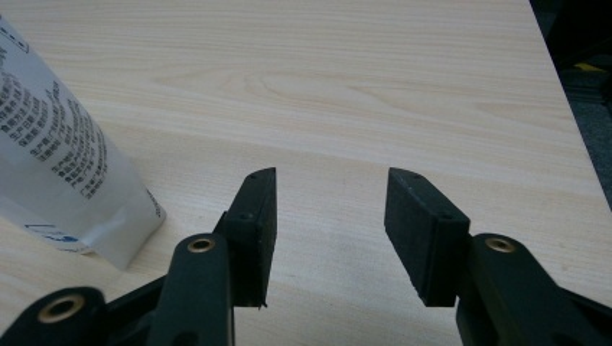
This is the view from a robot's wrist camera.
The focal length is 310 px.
<question>Any idea how far the pouch at pixel (65, 173) is from the surface at (592, 103) in inches? Write numbers in words.</question>
<answer>fifty-nine inches</answer>
<question>Less than 10 inches between the lens and the pouch at pixel (65, 173)? Reply YES or NO.</question>
<answer>YES</answer>
<question>What is the depth value of the surface at (560, 116) in inches? Write numbers in words.</question>
<answer>eight inches</answer>
<question>Distance of the surface at (370, 277) from camera < 10 inches? Reply YES or NO.</question>
<answer>YES</answer>
<question>is the surface at (485, 245) nearer to camera compared to the surface at (592, 103)
Reply YES or NO.</question>
<answer>YES</answer>
<question>Is the surface at (207, 26) more distant from the camera than 8.6 inches? Reply YES or NO.</question>
<answer>YES</answer>
